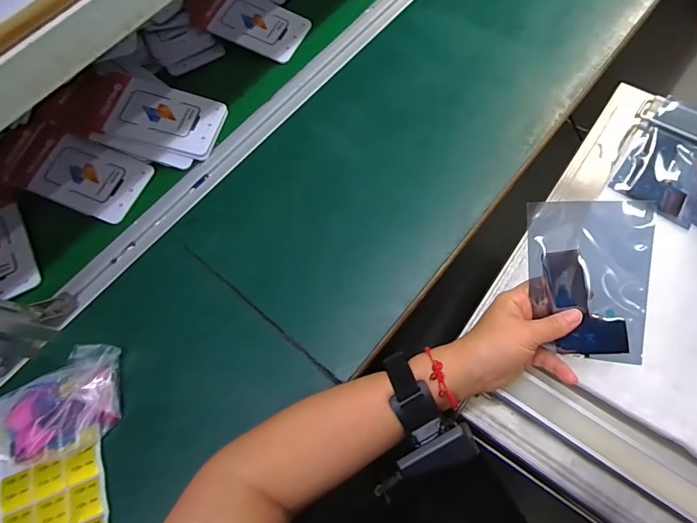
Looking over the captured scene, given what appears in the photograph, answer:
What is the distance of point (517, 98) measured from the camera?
50.7cm

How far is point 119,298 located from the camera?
1.600 ft

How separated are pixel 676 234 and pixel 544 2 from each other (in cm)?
38.4

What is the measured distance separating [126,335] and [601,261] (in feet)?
1.609

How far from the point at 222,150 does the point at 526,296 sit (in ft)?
1.364

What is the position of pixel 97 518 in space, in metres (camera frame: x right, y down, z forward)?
(-0.229, 0.237, 0.394)

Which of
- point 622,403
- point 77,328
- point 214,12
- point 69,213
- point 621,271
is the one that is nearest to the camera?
point 621,271

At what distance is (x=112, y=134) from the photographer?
0.534 m

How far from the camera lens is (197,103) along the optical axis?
0.550 m

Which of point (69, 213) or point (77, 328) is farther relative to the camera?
point (69, 213)

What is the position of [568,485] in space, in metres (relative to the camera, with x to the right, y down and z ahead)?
(0.215, 0.219, 0.368)

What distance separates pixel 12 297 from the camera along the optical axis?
19.37 inches

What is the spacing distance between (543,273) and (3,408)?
547 millimetres

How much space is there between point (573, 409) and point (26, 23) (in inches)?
22.03

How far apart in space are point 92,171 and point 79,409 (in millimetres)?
283

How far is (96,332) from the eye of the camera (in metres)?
0.472

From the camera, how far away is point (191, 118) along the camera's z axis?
0.544 m

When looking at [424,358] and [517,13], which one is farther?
[517,13]

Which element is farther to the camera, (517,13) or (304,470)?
(517,13)

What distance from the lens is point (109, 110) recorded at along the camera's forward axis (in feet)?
1.735

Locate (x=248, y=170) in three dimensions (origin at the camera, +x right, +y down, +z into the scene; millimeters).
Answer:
(-123, -115, 519)

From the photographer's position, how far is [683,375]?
1.187ft

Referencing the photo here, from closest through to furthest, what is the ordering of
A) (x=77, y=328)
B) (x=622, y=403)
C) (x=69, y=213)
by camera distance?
1. (x=622, y=403)
2. (x=77, y=328)
3. (x=69, y=213)
